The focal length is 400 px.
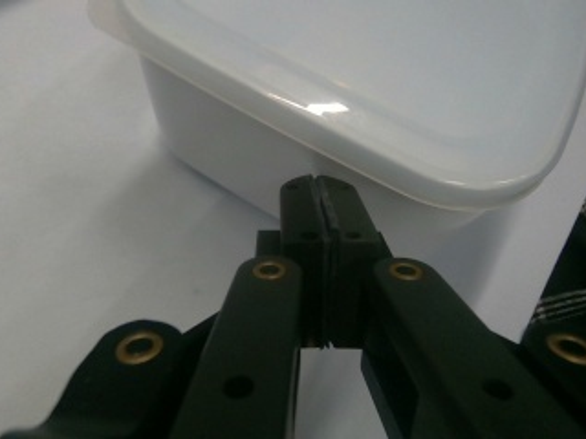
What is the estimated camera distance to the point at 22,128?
15.0 cm

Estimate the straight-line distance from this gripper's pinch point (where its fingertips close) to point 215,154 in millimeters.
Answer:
47

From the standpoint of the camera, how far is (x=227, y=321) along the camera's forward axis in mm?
64

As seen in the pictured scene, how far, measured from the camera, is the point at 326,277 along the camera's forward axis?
0.274 feet

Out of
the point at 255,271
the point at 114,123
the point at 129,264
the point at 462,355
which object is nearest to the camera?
the point at 462,355

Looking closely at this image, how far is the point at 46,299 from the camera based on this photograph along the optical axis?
12.3cm

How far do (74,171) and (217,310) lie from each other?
7.5 centimetres

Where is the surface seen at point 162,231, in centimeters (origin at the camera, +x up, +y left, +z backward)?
(-0.4, 4.6, -13.9)

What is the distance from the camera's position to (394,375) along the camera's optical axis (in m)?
0.07

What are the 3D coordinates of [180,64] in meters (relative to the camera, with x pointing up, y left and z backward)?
(0.036, 0.026, -0.093)

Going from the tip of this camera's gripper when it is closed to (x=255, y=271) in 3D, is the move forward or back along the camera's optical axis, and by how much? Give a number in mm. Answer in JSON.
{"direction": "back", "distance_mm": 34}

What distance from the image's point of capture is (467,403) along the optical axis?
49 millimetres

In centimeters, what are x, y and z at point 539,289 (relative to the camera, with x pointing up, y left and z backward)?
(-2.6, -9.2, -14.8)

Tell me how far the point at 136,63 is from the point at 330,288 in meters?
0.14

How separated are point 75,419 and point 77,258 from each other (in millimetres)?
93

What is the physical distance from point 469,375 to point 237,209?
10.7cm

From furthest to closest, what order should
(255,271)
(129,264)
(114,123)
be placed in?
1. (114,123)
2. (129,264)
3. (255,271)

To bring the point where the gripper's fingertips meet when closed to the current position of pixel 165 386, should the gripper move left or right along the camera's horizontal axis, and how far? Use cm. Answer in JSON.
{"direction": "left", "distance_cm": 2.6}

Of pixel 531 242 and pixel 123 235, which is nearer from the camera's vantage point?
pixel 123 235

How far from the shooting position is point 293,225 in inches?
3.49

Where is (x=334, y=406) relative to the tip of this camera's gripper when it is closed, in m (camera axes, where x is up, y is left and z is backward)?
(-0.055, -0.004, -0.008)

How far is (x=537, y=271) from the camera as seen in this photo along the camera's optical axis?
15.2 centimetres

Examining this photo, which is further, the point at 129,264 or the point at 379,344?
the point at 129,264

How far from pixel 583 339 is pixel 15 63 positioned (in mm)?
209

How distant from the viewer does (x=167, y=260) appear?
134 millimetres

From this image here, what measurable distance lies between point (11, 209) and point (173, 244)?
0.186 feet

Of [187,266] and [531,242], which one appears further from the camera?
[531,242]
